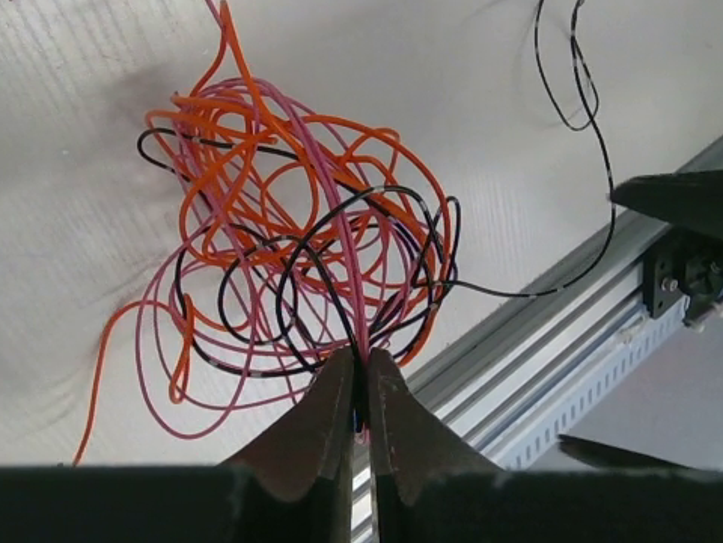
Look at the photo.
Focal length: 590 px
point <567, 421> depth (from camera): 47.2 cm
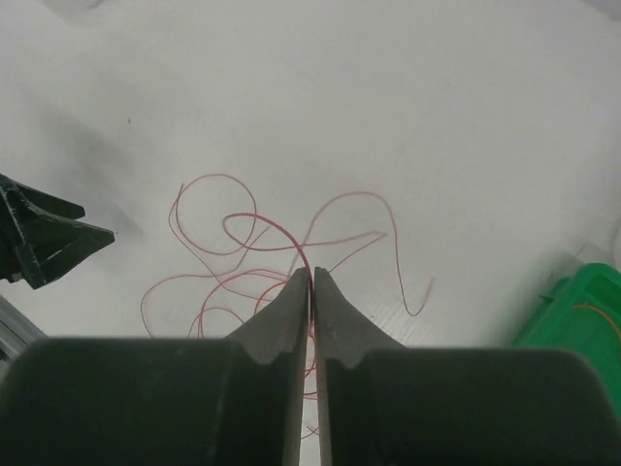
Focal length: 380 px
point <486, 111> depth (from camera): 43.8 cm
